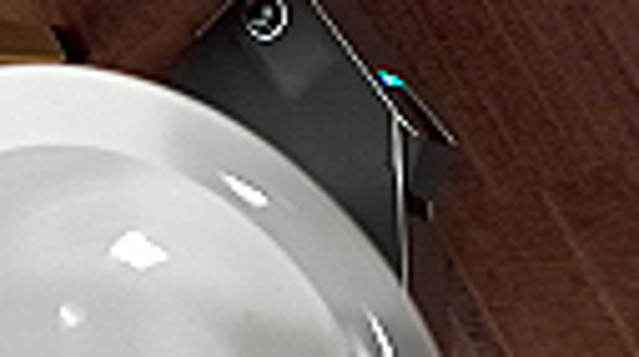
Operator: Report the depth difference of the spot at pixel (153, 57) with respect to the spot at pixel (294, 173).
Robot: The depth offset of the spot at pixel (153, 57) relative to the spot at pixel (294, 173) is 0.793 metres.
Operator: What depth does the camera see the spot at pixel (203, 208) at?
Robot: Judging by eye, the spot at pixel (203, 208) is 0.152 metres from the camera.
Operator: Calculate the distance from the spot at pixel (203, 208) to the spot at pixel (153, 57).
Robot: Going straight from the spot at pixel (203, 208) to the spot at pixel (153, 57) covers 0.873 metres.
